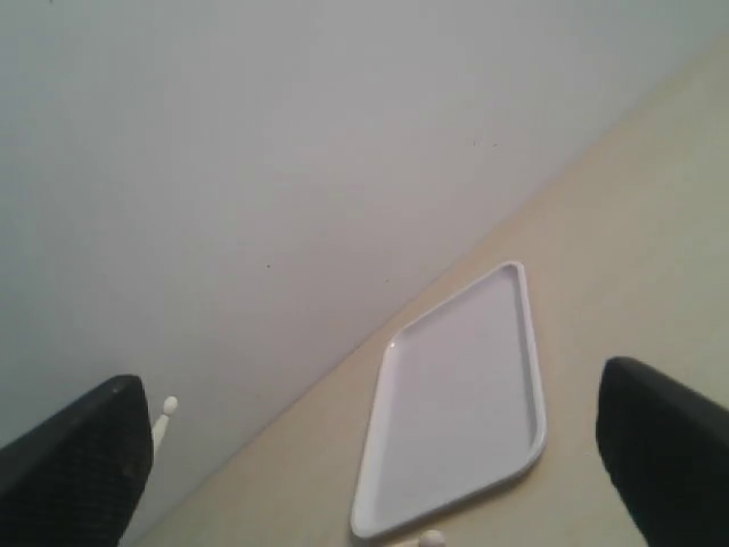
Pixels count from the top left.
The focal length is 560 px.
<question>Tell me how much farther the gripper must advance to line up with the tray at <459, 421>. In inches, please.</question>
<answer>11.8</answer>
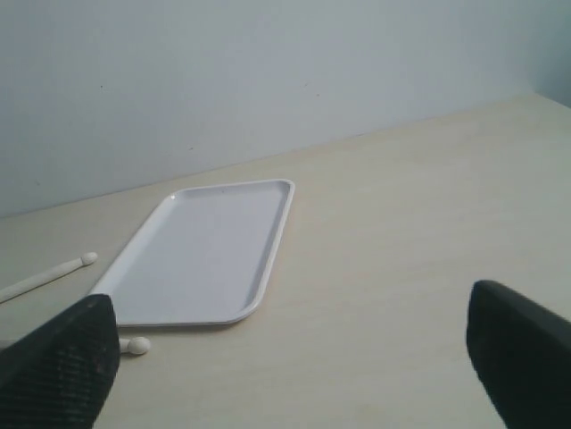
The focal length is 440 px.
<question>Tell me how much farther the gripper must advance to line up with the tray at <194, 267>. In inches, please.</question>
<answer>13.0</answer>
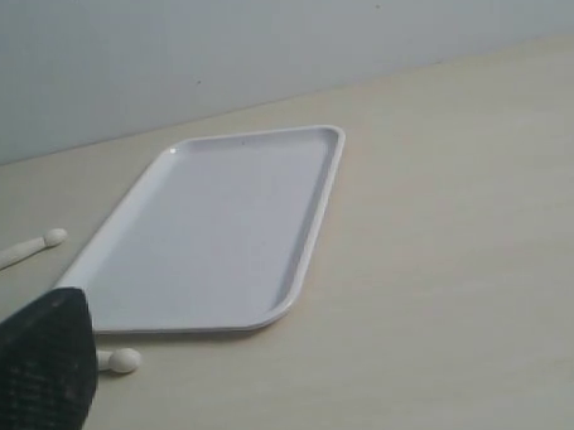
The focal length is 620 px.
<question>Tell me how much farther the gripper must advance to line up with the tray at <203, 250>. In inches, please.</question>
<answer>13.0</answer>
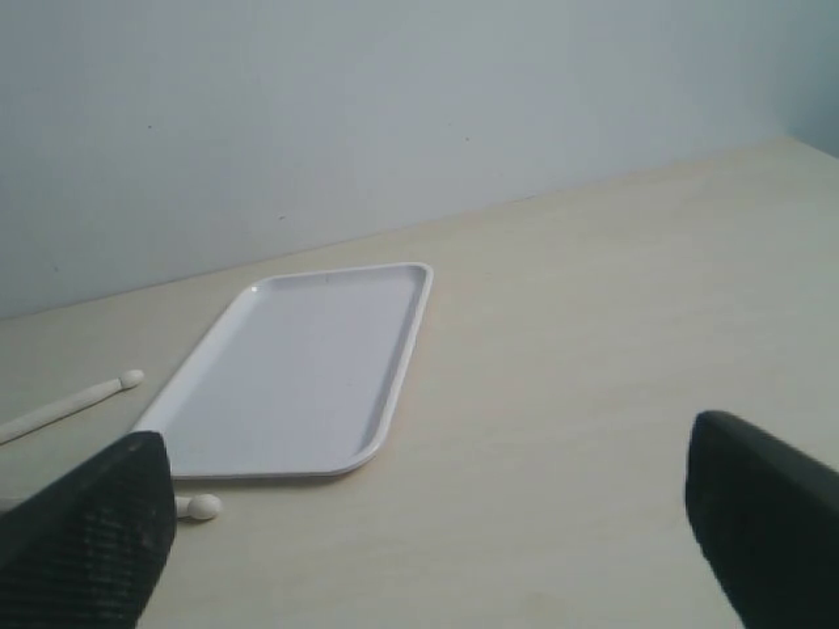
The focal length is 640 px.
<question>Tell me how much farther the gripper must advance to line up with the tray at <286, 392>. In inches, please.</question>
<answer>13.0</answer>
